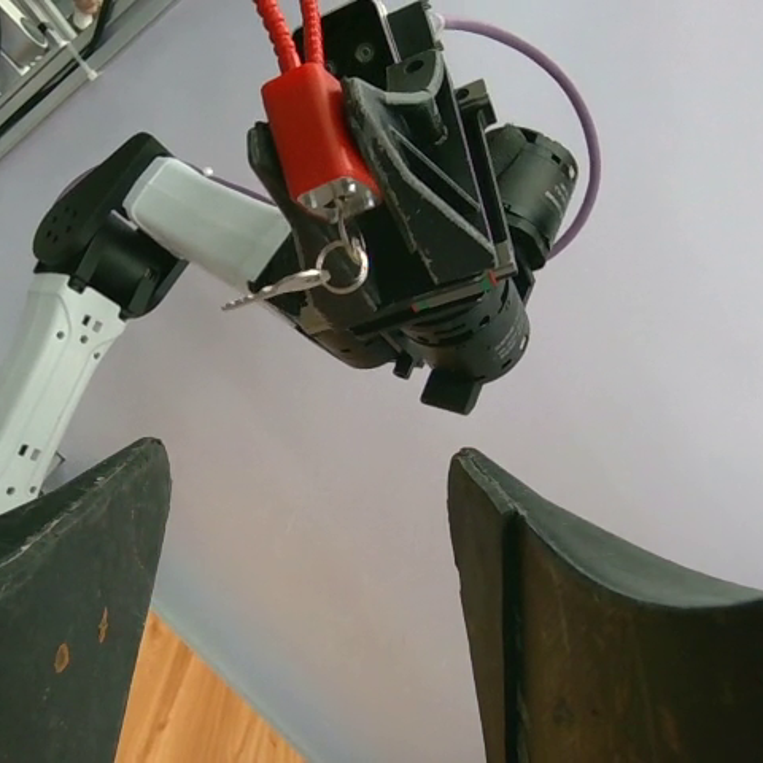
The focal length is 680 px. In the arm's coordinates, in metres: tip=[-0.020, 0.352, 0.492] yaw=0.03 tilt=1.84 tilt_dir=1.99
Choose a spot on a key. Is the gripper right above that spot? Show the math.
Key: pixel (309, 278)
Going straight down, the gripper lands: left of the image
Offset right in the image ≈ -0.019 m (measured parallel to the ground, though from here the point appears right of the landing spot)
Offset up in the image ≈ 0.066 m
Image right, in the arm's axes = (cos(yaw), sin(yaw)) = (cos(0.03), sin(0.03)) = (1.000, 0.030)
Image up, in the arm's axes = (-sin(yaw), cos(yaw)) = (-0.030, 1.000)
Move = offset right × image right + offset up × image up = -0.019 × (1.000, 0.030) + 0.066 × (-0.030, 1.000) = (-0.021, 0.065) m
Target = tip + move = (-0.020, 0.352) + (-0.021, 0.065) = (-0.041, 0.417) m
Length of the move = √((-0.021)² + 0.065²) = 0.068 m
Lined up (within 0.02 m)? 0.068 ≥ 0.02, so no
